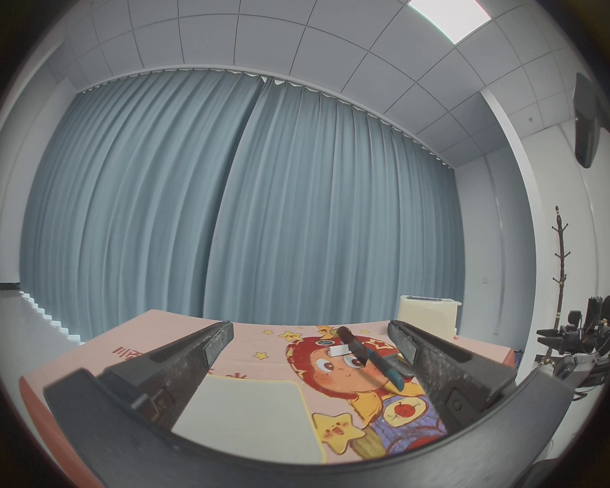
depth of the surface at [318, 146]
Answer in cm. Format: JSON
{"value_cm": 132.3}

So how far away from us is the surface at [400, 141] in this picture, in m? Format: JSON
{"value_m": 1.721}

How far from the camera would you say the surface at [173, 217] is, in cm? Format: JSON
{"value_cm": 93.3}

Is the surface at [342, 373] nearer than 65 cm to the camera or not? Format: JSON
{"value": true}

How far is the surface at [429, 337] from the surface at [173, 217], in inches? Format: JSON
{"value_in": 51.4}

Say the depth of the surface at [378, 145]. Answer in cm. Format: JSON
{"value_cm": 157.2}

